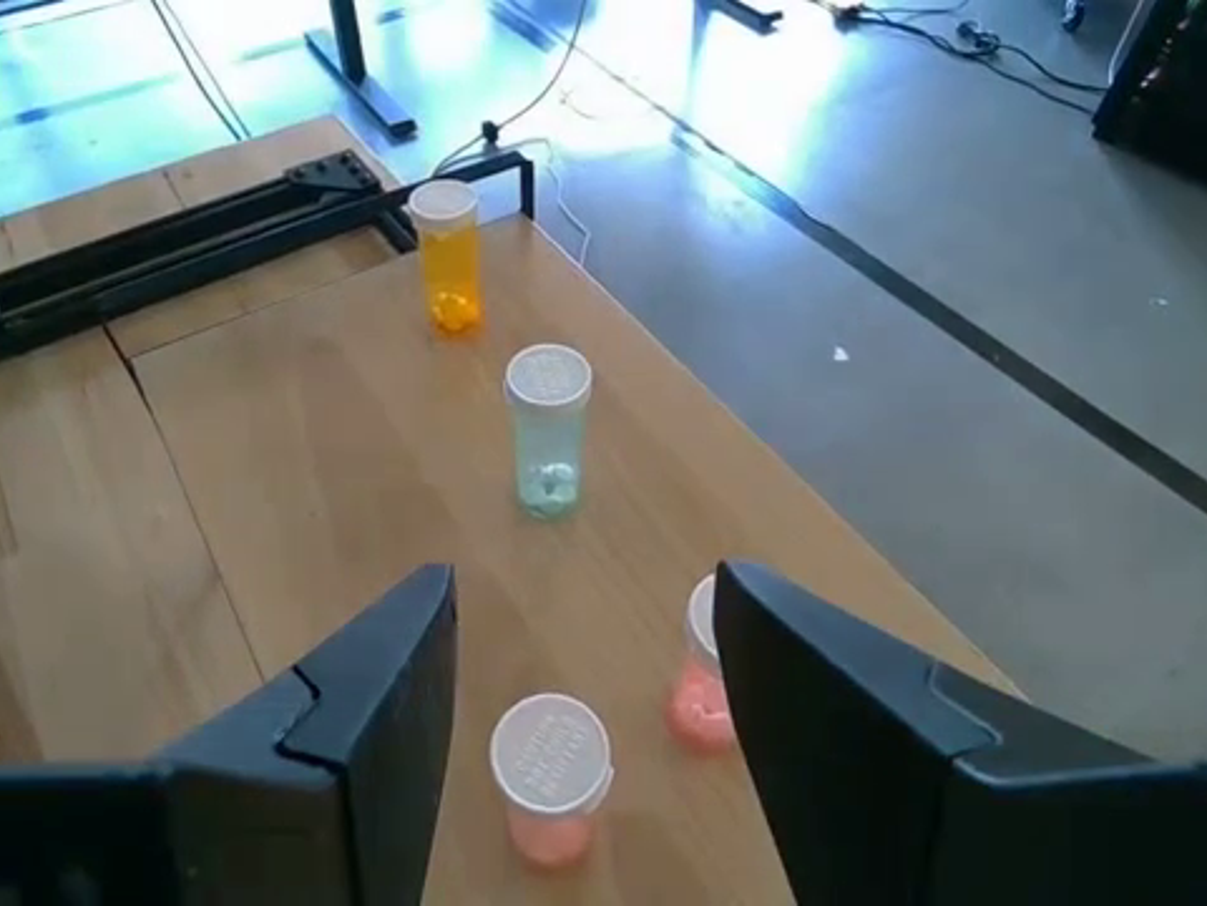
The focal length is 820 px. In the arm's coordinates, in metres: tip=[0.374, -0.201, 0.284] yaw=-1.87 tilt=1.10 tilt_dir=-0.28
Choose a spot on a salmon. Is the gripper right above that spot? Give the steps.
Salmon: pixel (549, 766)
Spot straight below the gripper: (585, 808)
Error right in the image ≈ -0.007 m
Error up in the image ≈ 0.009 m
Image right, in the arm's axes = (cos(yaw), sin(yaw)) = (cos(-1.87), sin(-1.87)) = (-0.295, -0.956)
Image up, in the arm's axes = (-sin(yaw), cos(yaw)) = (0.956, -0.295)
Move = error right × image right + error up × image up = -0.007 × (-0.295, -0.956) + 0.009 × (0.956, -0.295) = (0.011, 0.004) m
Goal = tip + move = (0.374, -0.201) + (0.011, 0.004) = (0.385, -0.197) m
Length of the move = √(0.011² + 0.004²) = 0.012 m
Lined up (within 0.02 m)? 0.012 < 0.02, so yes
